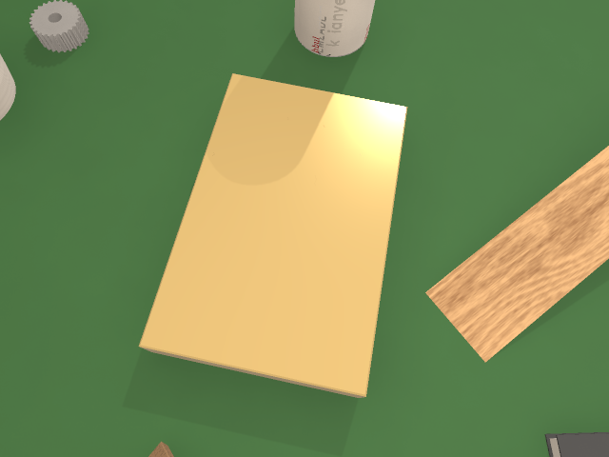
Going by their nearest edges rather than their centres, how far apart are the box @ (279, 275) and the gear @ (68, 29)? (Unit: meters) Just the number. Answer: 0.117
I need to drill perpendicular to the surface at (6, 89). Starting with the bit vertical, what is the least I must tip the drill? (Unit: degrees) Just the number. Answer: 80
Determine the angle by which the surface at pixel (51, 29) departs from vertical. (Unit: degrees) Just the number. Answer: 89
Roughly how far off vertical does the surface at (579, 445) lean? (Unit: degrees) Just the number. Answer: 90
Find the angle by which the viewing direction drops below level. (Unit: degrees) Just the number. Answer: 68
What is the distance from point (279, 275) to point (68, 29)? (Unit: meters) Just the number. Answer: 0.224
